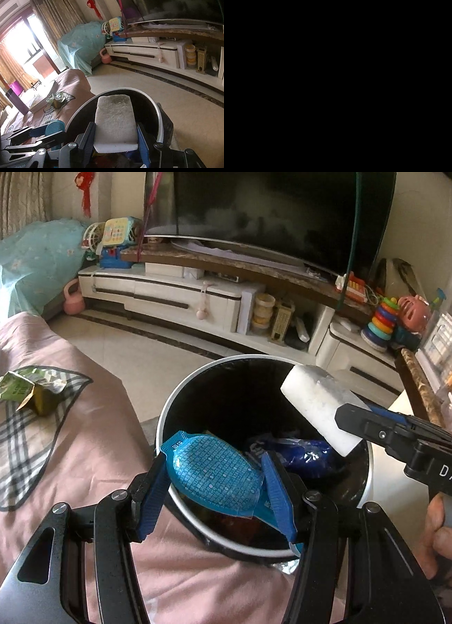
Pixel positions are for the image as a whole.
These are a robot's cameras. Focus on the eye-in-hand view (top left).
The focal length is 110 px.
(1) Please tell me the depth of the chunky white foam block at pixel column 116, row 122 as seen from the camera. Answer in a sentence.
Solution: Along the camera's viewing axis, the chunky white foam block at pixel column 116, row 122 is 117 mm out.
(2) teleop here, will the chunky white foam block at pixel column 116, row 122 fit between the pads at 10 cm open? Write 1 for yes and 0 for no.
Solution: 1
